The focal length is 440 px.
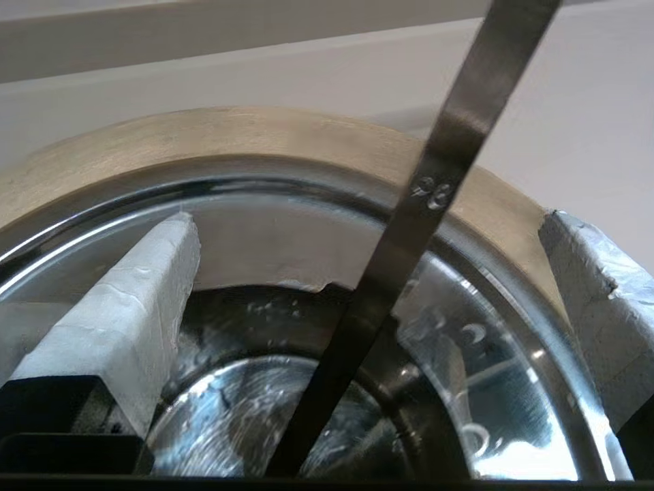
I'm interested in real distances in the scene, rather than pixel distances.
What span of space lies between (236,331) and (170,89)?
0.12 m

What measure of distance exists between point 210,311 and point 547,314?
118mm

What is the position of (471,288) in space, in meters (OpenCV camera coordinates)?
(0.053, 0.016, 0.162)

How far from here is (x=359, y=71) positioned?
22.3 cm

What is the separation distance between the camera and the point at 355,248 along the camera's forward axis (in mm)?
170

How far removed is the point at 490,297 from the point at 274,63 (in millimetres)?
152

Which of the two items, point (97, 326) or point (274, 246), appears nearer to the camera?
point (97, 326)

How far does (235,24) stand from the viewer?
214mm

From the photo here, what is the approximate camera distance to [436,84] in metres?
0.22

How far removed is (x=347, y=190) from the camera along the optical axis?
0.18 metres

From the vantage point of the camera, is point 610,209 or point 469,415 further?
point 610,209

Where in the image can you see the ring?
(168, 143)

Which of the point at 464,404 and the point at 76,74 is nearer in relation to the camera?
the point at 464,404

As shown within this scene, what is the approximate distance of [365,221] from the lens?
0.17 m

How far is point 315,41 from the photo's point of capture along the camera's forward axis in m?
0.23

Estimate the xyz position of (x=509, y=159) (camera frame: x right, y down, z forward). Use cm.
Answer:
(8.2, -3.9, 19.9)

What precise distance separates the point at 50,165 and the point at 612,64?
0.907 ft

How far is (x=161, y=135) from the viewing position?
0.606ft

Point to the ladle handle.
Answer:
(440,170)
